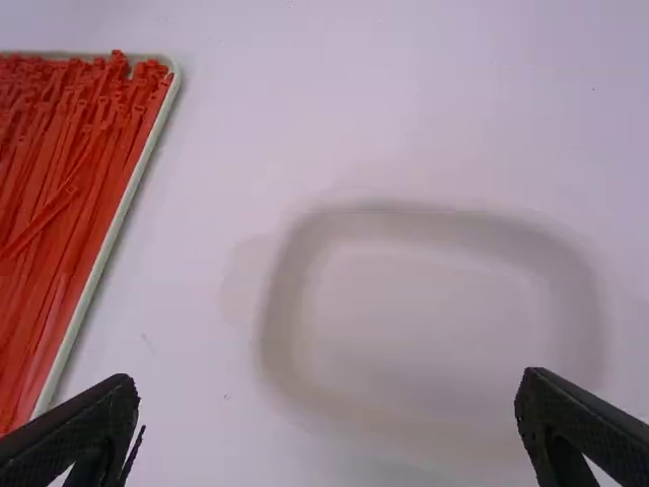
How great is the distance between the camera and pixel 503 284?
0.824 ft

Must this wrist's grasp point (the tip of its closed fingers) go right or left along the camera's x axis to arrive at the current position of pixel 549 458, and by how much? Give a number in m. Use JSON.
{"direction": "right", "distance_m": 0.046}

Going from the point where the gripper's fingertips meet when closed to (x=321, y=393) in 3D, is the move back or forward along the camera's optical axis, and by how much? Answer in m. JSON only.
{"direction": "forward", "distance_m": 0.150}

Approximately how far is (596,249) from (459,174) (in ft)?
0.329

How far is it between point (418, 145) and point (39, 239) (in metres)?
0.308

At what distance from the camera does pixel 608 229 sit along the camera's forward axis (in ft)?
0.837

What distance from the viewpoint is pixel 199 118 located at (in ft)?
1.147

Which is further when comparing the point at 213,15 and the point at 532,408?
the point at 213,15

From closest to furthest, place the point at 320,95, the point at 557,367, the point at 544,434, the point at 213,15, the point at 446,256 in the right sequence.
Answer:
the point at 544,434, the point at 557,367, the point at 446,256, the point at 320,95, the point at 213,15

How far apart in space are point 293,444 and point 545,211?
0.729 ft

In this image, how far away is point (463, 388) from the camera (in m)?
0.233

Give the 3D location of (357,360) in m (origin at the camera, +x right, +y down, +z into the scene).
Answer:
(0.020, 0.070, 0.249)

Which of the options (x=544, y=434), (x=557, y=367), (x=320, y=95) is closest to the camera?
(x=544, y=434)

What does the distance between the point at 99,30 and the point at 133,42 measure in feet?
0.163

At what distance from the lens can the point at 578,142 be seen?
0.924 ft

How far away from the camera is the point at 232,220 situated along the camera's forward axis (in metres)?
0.305

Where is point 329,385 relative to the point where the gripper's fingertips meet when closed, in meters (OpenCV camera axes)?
(0.001, 0.050, 0.151)

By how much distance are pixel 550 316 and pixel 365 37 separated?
276mm

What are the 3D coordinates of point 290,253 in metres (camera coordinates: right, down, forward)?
(-0.022, 0.003, 0.251)

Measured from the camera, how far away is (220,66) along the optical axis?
370mm

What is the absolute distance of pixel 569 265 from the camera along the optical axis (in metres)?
0.228

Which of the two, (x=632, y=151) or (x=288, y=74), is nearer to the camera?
(x=632, y=151)

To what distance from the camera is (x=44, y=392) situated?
0.268m

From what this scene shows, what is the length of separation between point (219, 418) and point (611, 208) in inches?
11.42

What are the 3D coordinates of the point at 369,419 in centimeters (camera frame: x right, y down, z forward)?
(2.6, 10.2, 23.6)

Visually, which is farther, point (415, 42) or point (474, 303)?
point (415, 42)

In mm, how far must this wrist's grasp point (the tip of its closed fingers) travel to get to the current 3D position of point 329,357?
161
